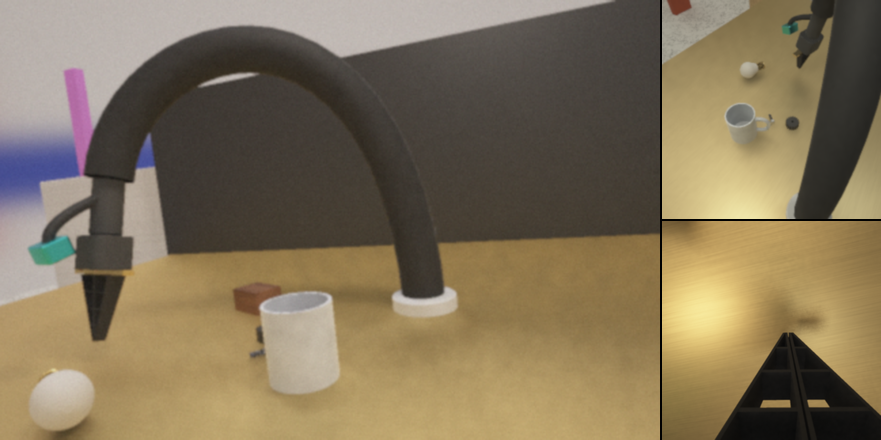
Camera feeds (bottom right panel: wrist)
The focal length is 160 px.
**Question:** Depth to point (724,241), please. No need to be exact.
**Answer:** The depth is 12 centimeters.

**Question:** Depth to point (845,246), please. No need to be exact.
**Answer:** The depth is 12 centimeters.

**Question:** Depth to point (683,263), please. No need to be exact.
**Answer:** The depth is 13 centimeters.

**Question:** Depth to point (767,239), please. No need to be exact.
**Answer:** The depth is 12 centimeters.

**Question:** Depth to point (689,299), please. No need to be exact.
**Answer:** The depth is 14 centimeters.

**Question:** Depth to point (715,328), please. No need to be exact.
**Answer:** The depth is 14 centimeters.

